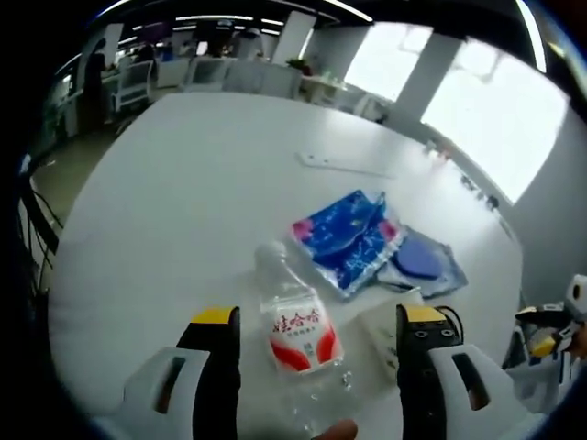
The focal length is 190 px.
| the blue patterned packet at pixel (347, 241) distance from lens | 21.6 centimetres |
| the white cup at pixel (390, 330) depth | 14.3 centimetres |
| the red label at pixel (295, 335) camera distance | 11.5 centimetres |
| the surface at (271, 339) compared to the surface at (297, 241), nearer | The surface at (271, 339) |
| the surface at (449, 357) depth | 4.2 centimetres |
| the surface at (358, 139) distance from lens | 62.1 centimetres |
